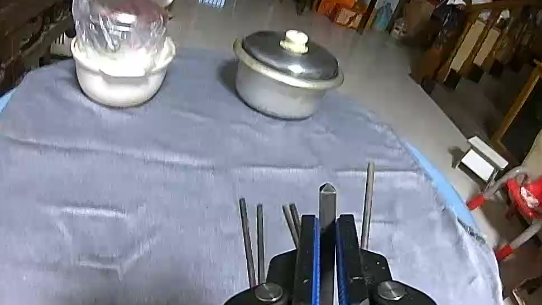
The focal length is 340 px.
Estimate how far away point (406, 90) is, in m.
3.041
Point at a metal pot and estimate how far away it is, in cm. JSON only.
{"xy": [286, 74], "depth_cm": 56.9}
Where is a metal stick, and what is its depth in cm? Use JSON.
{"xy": [243, 205], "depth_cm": 42.3}
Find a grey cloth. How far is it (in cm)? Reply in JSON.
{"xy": [87, 218], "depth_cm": 31.0}
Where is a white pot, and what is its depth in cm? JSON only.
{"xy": [119, 92], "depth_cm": 45.1}
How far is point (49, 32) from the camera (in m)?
0.533
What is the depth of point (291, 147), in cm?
57.6
